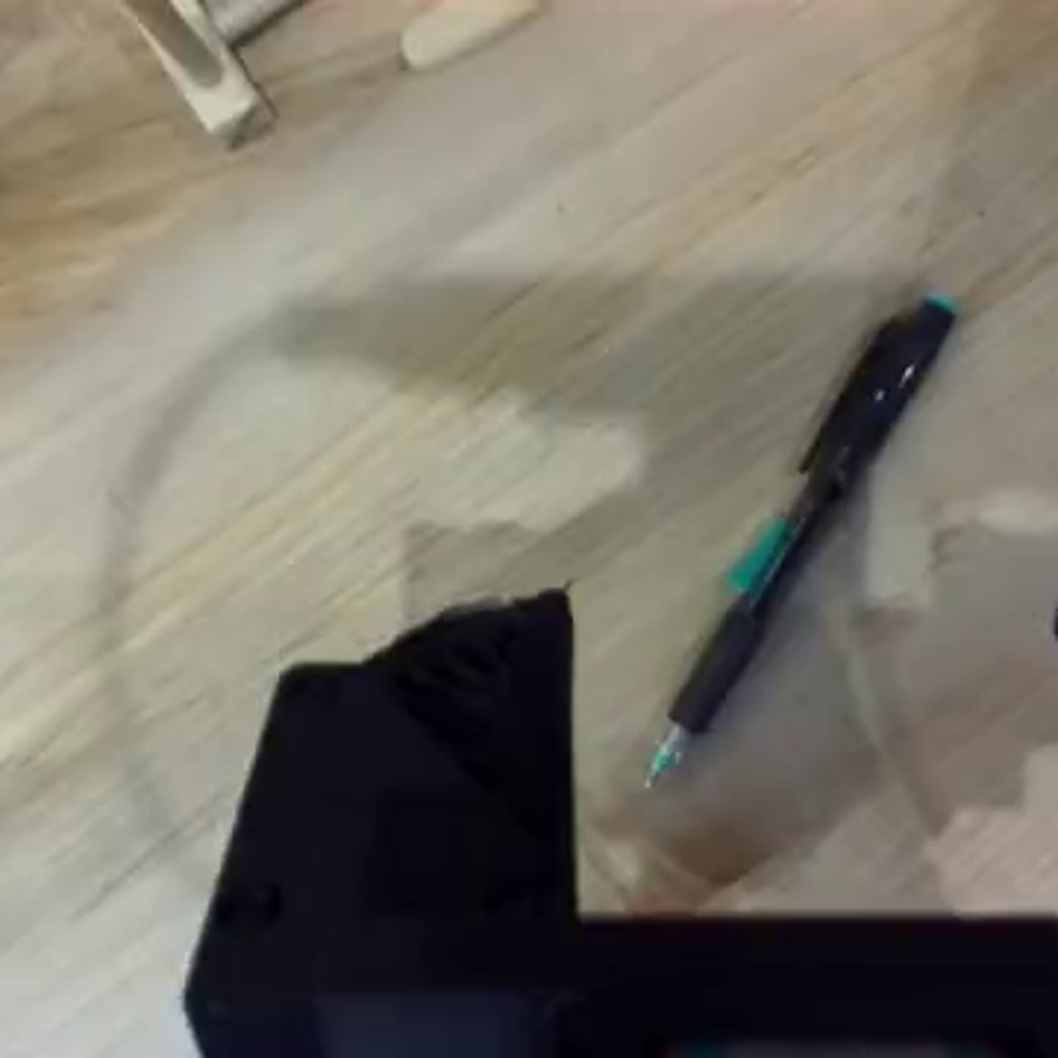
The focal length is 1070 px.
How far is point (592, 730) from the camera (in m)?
0.29
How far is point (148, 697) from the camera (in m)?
0.29
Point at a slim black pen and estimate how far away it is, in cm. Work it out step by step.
Location: (803, 545)
Edges: (673, 723), (934, 297)
Apparent span = sqrt((934 - 673)^2 + (723 - 297)^2) = 500 px
Physical span: about 12.8 cm
Depth = focal length * physical span / apparent span = 1070 * 12.8 / 500 = 27.4 cm
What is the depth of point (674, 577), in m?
0.28
